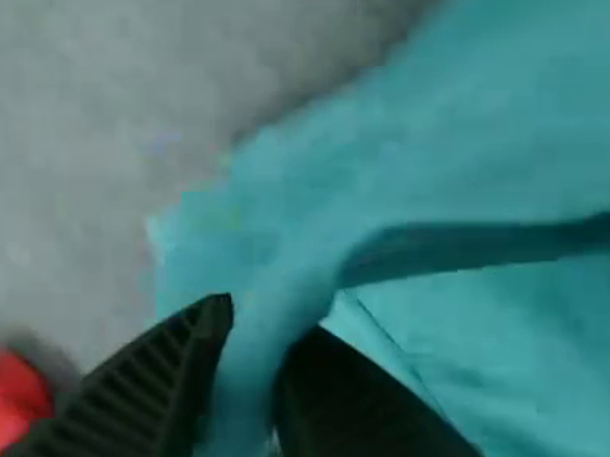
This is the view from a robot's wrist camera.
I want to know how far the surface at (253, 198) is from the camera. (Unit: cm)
23.7 cm
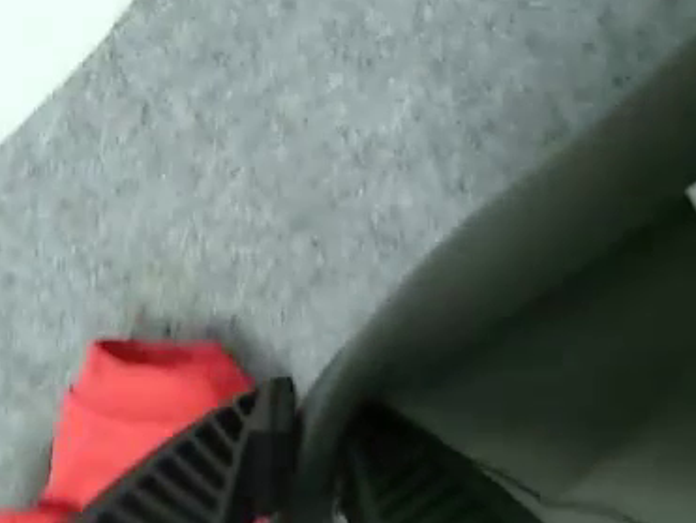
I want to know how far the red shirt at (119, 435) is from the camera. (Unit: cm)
27.0 cm
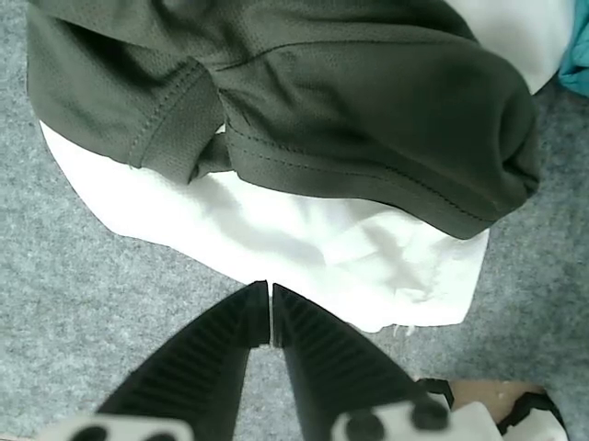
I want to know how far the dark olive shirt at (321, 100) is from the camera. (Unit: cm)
15.0 cm
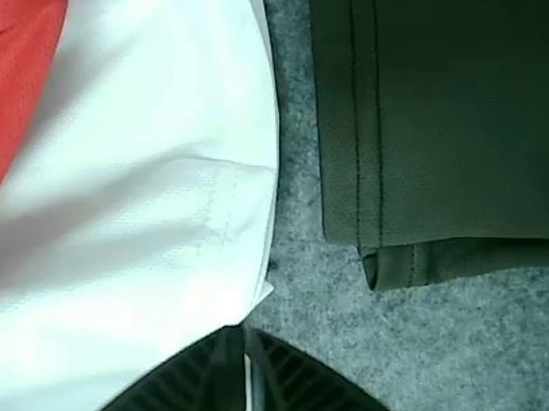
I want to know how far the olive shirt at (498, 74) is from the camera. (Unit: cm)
18.8 cm
